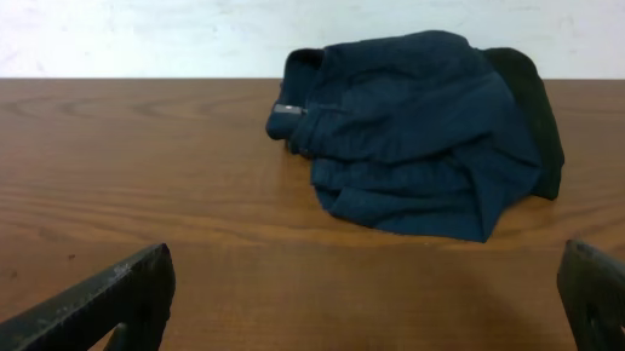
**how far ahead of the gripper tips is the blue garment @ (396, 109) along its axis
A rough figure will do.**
About 31 cm.

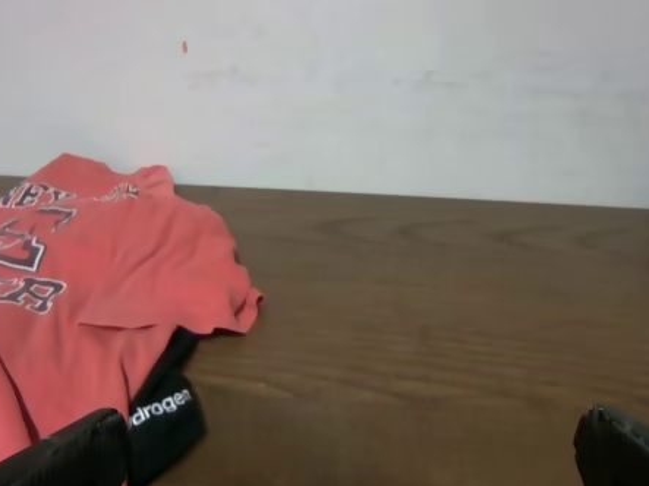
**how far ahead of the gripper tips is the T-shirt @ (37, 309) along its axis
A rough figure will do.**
About 22 cm.

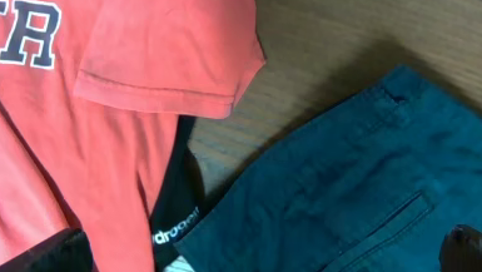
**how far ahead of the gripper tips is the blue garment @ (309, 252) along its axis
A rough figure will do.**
About 15 cm.

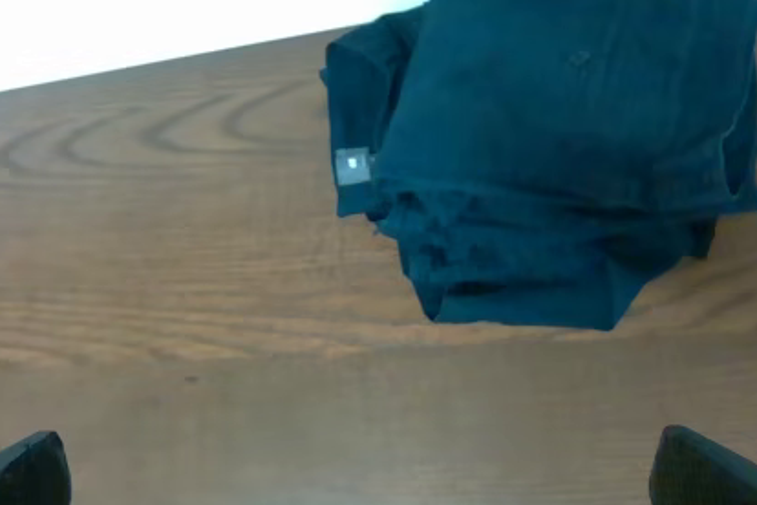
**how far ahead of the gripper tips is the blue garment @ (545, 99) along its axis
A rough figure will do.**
About 37 cm.

